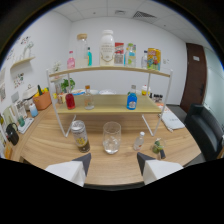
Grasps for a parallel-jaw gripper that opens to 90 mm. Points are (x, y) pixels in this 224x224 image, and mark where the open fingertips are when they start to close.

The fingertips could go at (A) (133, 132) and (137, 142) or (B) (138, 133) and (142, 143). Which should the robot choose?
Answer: B

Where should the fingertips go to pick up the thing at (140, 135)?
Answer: [[135, 135], [144, 141]]

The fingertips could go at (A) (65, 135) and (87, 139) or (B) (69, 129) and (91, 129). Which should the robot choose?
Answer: B

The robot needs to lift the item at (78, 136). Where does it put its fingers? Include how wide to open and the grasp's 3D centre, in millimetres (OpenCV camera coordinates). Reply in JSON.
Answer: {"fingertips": [[68, 130], [89, 133]], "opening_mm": 85, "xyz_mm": [-122, 72, 297]}

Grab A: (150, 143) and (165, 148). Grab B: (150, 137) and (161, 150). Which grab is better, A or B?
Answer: A

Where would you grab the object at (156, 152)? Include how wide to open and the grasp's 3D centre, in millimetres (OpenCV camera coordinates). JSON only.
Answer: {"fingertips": [[149, 147], [165, 148]], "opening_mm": 86, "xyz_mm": [209, 162, 334]}

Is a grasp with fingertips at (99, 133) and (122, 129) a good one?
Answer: Yes

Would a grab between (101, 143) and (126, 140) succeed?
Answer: No

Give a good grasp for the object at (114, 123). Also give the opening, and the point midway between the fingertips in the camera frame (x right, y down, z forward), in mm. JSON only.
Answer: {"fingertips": [[100, 133], [123, 133]], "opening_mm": 85, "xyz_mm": [0, 77, 311]}

